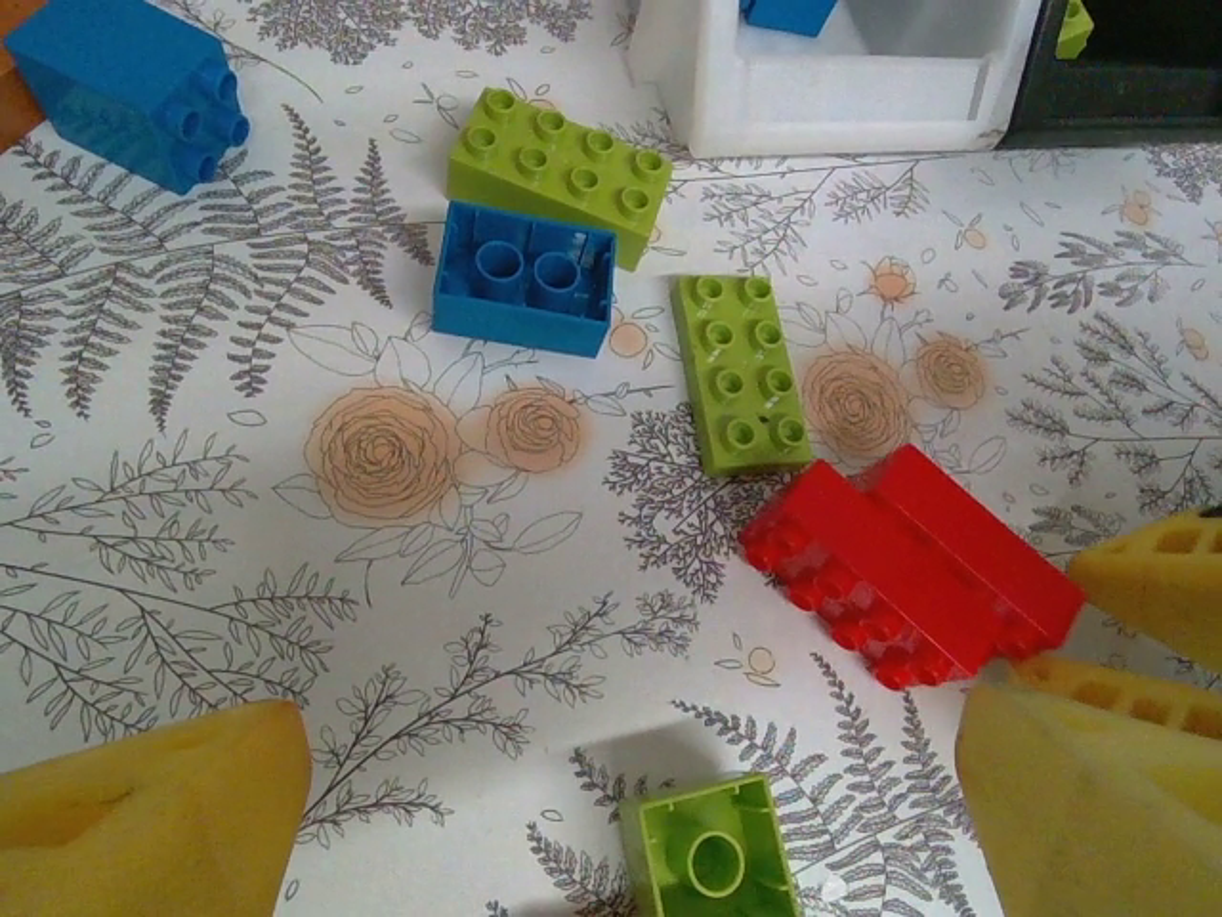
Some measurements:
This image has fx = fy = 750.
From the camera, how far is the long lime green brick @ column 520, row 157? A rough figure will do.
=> around 217 mm
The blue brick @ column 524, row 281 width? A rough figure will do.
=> around 48 mm
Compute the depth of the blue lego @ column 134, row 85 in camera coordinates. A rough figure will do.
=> around 185 mm
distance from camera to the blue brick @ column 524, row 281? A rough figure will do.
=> around 213 mm
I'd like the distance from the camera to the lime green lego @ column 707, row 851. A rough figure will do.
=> around 169 mm
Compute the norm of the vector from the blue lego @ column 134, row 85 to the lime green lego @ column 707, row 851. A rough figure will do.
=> around 233 mm
